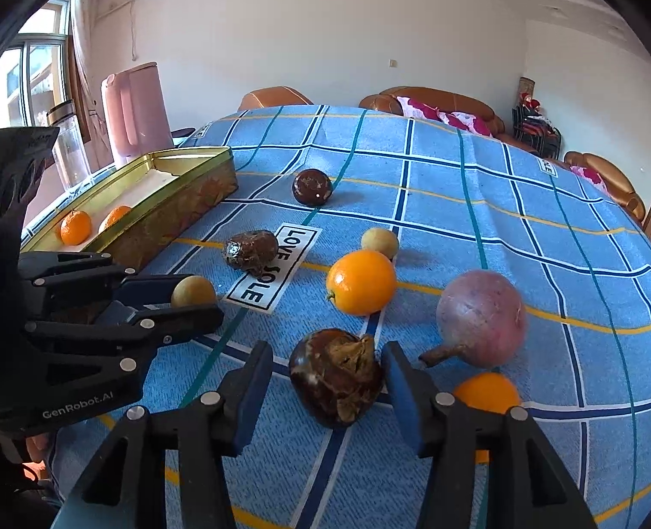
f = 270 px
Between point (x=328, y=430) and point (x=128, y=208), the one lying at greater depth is point (x=128, y=208).
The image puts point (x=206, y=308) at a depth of 13 cm.
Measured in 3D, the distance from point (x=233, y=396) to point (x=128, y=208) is 22 cm.
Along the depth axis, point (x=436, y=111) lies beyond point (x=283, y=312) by 189 cm.
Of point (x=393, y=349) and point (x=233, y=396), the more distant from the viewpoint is point (x=393, y=349).
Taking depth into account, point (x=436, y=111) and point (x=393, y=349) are 266 cm apart.
